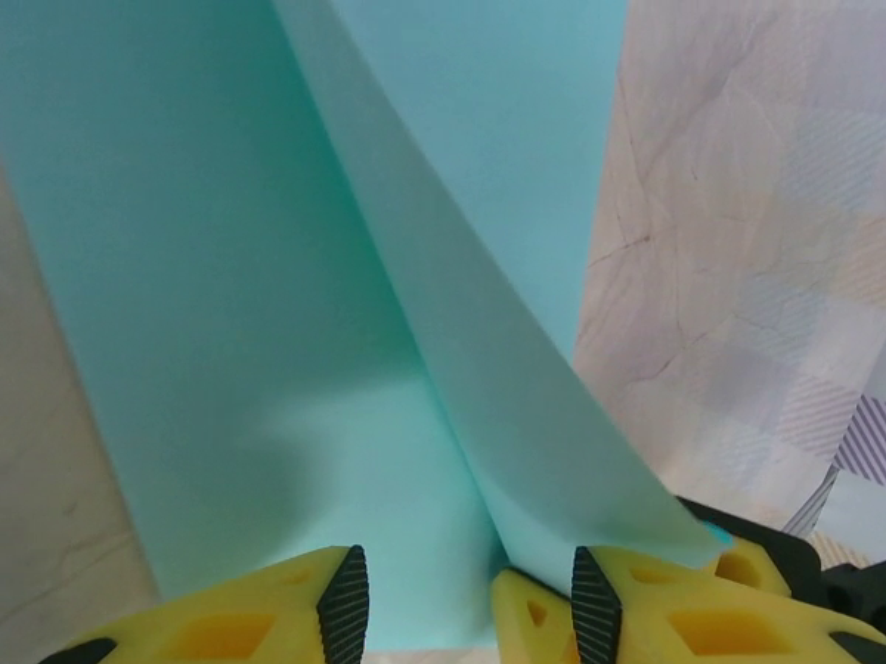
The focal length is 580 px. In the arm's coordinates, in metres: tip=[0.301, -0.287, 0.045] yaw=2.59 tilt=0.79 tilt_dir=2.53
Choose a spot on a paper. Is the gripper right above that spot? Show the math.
Paper: pixel (276, 419)
Spot straight below the gripper: (366, 495)
Offset right in the image ≈ -0.014 m
Offset up in the image ≈ 0.025 m
Image right, in the arm's axes = (cos(yaw), sin(yaw)) = (cos(2.59), sin(2.59)) = (-0.852, 0.524)
Image up, in the arm's axes = (-sin(yaw), cos(yaw)) = (-0.524, -0.852)
Move = offset right × image right + offset up × image up = -0.014 × (-0.852, 0.524) + 0.025 × (-0.524, -0.852) = (-0.001, -0.029) m
New position = tip + move = (0.301, -0.287) + (-0.001, -0.029) = (0.300, -0.316) m
Length of the move = √((-0.001)² + (-0.029)²) = 0.029 m
Lined up (within 0.02 m)? 0.029 ≥ 0.02, so no
